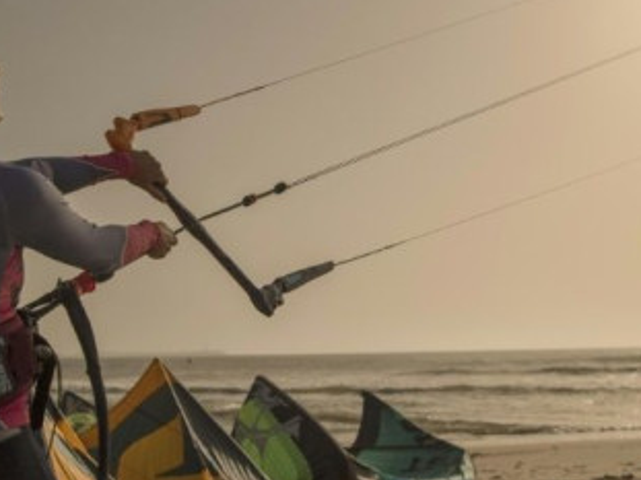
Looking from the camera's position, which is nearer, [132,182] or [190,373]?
[132,182]

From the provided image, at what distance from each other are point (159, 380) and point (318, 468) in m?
2.39

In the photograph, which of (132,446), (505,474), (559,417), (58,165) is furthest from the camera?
(559,417)

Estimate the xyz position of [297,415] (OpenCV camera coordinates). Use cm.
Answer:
(-19, 147, 962)

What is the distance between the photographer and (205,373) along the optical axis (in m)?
50.0

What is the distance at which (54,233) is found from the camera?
7.04 feet

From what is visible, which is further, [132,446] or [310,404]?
[310,404]

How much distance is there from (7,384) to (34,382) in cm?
15

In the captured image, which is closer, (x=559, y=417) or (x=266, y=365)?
(x=559, y=417)

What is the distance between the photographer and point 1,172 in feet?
6.96

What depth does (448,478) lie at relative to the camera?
1020 cm

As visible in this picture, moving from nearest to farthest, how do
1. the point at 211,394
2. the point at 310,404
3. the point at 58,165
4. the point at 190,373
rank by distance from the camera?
the point at 58,165
the point at 310,404
the point at 211,394
the point at 190,373

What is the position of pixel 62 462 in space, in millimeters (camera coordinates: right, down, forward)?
(-1210, 1043, 5367)

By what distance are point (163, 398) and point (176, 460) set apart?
0.54m

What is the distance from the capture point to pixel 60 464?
17.4 ft

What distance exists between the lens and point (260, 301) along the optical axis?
3.55m

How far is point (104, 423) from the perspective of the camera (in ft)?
7.39

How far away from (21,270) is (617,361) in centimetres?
5329

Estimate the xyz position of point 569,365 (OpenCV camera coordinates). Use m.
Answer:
(10.61, 5.35, 49.22)

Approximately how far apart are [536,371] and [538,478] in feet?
107

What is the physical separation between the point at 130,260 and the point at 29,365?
0.30 m

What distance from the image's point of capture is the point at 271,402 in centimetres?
998

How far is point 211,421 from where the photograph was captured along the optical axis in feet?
23.6
